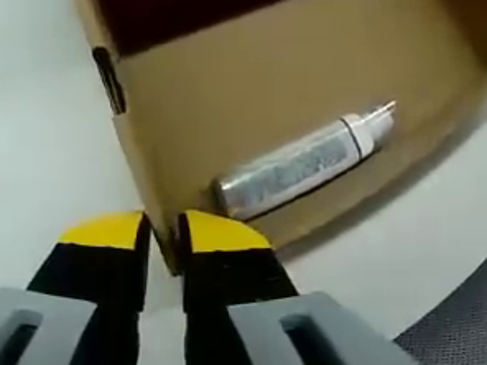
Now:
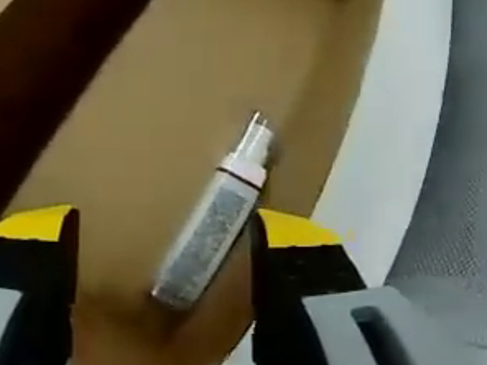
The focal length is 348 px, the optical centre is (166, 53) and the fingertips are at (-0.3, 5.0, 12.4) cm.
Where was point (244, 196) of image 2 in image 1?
[348, 154]
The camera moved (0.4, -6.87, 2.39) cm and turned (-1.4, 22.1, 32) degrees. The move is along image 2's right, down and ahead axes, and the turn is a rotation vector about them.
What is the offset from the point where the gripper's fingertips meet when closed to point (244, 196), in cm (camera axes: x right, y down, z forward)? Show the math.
In image 1: (348, 154)
Lens distortion: too large to triangulate
Depth by eye ~ 17.2 cm
Right of the camera ~ 4.2 cm
Down from the camera ~ 7.7 cm
From the fingertips = (right, down, depth) - fingertips = (4.2, 7.7, 17.2) - (-0.3, 5.0, 12.4) = (4.5, 2.7, 4.8) cm
Would the fingertips close on that exact spot? no
